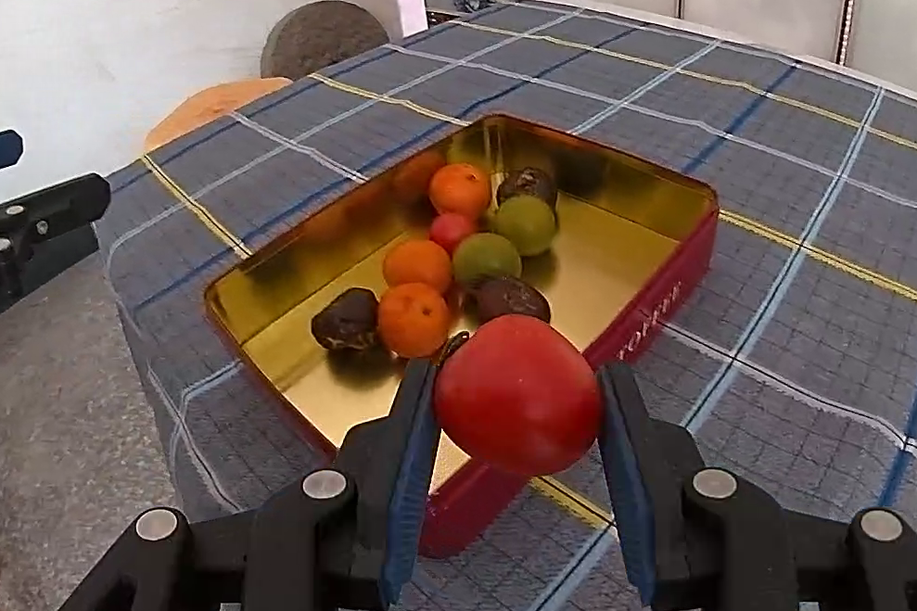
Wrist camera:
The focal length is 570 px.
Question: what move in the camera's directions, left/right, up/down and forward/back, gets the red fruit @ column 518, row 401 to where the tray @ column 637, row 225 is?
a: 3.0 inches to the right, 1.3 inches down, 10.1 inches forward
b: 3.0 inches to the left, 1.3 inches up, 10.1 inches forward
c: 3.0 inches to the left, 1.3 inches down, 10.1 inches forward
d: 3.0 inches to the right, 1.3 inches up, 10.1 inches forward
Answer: d

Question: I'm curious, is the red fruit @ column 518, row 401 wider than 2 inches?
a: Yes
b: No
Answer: b

